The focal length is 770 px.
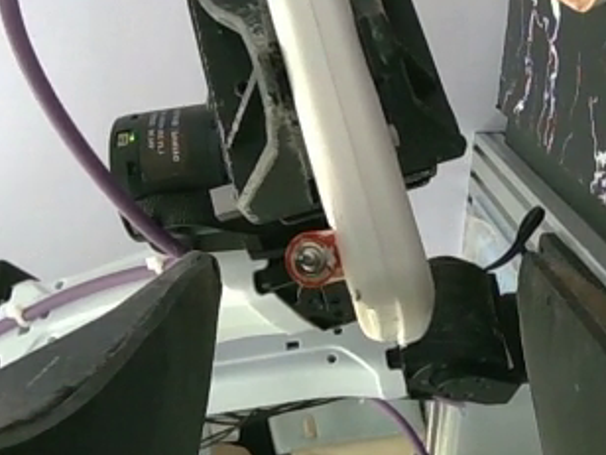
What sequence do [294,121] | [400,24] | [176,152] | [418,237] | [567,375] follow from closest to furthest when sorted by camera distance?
1. [567,375]
2. [418,237]
3. [294,121]
4. [400,24]
5. [176,152]

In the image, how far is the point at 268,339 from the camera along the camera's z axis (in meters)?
0.486

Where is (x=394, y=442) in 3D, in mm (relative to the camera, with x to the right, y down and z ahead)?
(132, 303, 1109)

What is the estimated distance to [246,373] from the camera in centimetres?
48.8

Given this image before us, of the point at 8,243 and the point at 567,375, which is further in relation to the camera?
the point at 8,243

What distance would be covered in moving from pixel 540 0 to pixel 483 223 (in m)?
0.247

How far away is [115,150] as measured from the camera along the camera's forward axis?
323 mm

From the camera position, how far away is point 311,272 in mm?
150

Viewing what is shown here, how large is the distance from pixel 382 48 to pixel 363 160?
0.089 ft

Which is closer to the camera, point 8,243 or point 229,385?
point 229,385

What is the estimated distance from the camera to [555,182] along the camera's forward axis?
2.001ft

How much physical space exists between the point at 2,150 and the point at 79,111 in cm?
8.4

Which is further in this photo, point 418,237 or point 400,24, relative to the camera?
point 400,24

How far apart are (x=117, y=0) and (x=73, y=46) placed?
59 mm

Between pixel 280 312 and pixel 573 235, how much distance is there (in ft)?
0.923

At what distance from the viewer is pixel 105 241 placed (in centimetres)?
81.0

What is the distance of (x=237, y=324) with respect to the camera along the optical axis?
1.323 ft

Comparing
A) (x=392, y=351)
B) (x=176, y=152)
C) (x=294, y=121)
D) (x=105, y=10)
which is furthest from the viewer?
(x=105, y=10)

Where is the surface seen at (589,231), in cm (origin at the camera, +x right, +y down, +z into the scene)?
(21.1, 0.3, 55.1)

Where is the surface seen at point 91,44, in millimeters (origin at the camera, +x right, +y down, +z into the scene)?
(-193, -168, 718)

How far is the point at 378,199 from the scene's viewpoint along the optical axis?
14.4 centimetres

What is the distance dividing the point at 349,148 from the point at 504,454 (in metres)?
0.660

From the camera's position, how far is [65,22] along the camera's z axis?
2.321 ft
